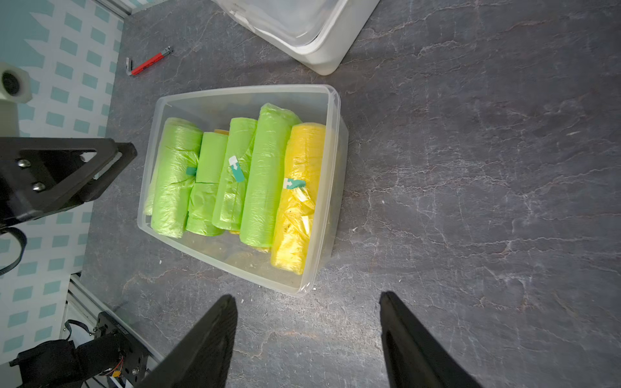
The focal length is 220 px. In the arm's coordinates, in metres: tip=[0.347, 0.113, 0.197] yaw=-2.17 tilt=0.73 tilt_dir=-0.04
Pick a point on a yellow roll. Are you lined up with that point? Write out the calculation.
Yellow roll: pixel (305, 146)
Where the gripper would land if it went straight down: (374, 253)
Offset right in the image ≈ -0.047 m
Offset up in the image ≈ 0.105 m
Image right, in the arm's axes = (cos(yaw), sin(yaw)) = (cos(-2.17), sin(-2.17)) = (-0.564, -0.826)
Image up, in the arm's axes = (-sin(yaw), cos(yaw)) = (0.826, -0.564)
Move = offset right × image right + offset up × image up = -0.047 × (-0.564, -0.826) + 0.105 × (0.826, -0.564) = (0.113, -0.020) m
New position = tip + move = (0.347, 0.113) + (0.113, -0.020) = (0.460, 0.093) m
Length of the move = √(0.113² + (-0.020)²) = 0.115 m
Lined up (within 0.02 m)? 0.115 ≥ 0.02, so no
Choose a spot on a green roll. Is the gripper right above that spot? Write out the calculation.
Green roll: pixel (277, 119)
Where the gripper would land if it went straight down: (374, 253)
Offset right in the image ≈ -0.083 m
Offset up in the image ≈ 0.139 m
Image right, in the arm's axes = (cos(yaw), sin(yaw)) = (cos(-2.17), sin(-2.17)) = (-0.564, -0.826)
Image up, in the arm's axes = (-sin(yaw), cos(yaw)) = (0.826, -0.564)
Move = offset right × image right + offset up × image up = -0.083 × (-0.564, -0.826) + 0.139 × (0.826, -0.564) = (0.162, -0.010) m
New position = tip + move = (0.347, 0.113) + (0.162, -0.010) = (0.509, 0.103) m
Length of the move = √(0.162² + (-0.010)²) = 0.162 m
Lined up (within 0.02 m)? 0.162 ≥ 0.02, so no
